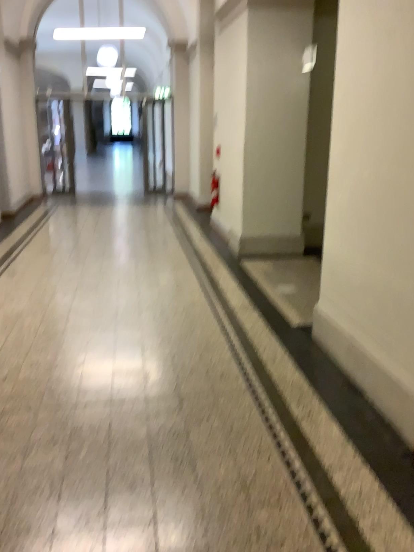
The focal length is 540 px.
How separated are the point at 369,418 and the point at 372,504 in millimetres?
746

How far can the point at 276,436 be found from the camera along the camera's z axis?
2.82m

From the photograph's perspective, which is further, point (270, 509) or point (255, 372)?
point (255, 372)

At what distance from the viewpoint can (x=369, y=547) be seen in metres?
2.06

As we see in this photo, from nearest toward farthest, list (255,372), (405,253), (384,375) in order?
1. (405,253)
2. (384,375)
3. (255,372)

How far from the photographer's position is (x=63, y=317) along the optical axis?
455 cm

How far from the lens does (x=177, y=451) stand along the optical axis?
269cm

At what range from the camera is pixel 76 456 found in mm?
2648

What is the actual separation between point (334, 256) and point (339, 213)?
308 millimetres

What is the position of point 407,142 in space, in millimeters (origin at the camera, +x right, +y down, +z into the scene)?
(999, -665, 2676)

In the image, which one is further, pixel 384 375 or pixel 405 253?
pixel 384 375

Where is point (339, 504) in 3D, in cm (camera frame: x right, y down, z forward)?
(56, 97, 230)

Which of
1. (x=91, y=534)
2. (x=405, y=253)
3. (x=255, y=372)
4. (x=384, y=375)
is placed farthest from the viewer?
(x=255, y=372)

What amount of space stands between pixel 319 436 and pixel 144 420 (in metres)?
0.94

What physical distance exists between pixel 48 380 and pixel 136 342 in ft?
2.56

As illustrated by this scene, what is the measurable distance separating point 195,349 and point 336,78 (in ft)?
6.81

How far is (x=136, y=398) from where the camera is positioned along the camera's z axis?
3211 mm

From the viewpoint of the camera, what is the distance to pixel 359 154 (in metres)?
3.24

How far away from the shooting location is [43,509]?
2.28 metres

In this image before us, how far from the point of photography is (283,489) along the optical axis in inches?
94.4

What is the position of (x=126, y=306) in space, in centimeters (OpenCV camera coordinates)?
(-71, 27, 477)

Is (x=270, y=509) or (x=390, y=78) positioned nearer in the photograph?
(x=270, y=509)

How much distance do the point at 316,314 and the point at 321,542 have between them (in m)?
2.16
